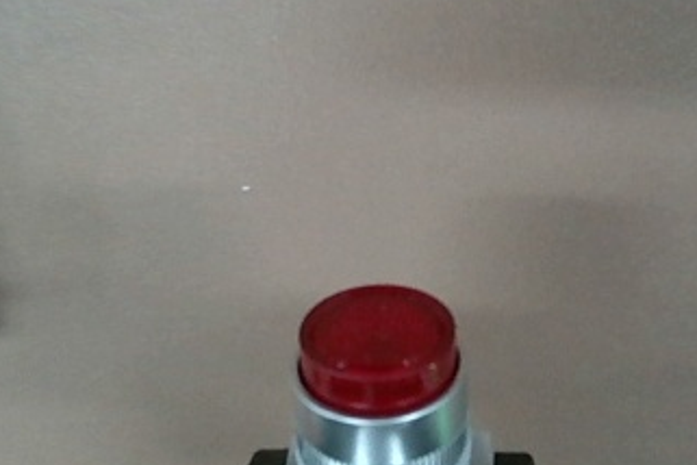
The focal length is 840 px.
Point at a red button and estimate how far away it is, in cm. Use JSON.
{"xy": [381, 355], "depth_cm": 12.2}
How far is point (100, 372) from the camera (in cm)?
23.5
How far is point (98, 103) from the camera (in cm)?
21.3
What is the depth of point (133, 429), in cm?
24.1
